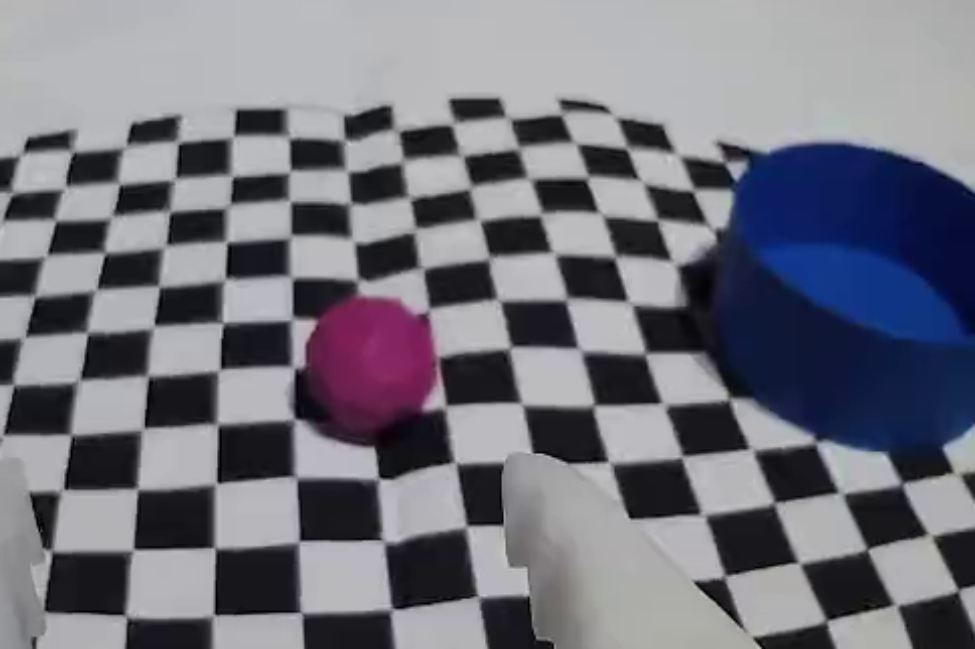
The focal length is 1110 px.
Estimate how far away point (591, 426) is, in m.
0.287
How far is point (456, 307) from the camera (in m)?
0.319
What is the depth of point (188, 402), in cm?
29.0
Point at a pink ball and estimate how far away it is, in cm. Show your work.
Position in the image: (369, 363)
Edge pixels: (305, 367), (436, 367)
Apparent size = 436 - 305 = 131 px
Physical size ≈ 3.2 cm
Depth = focal length · physical size / apparent size = 1110 · 3.2 / 131 = 27.1 cm
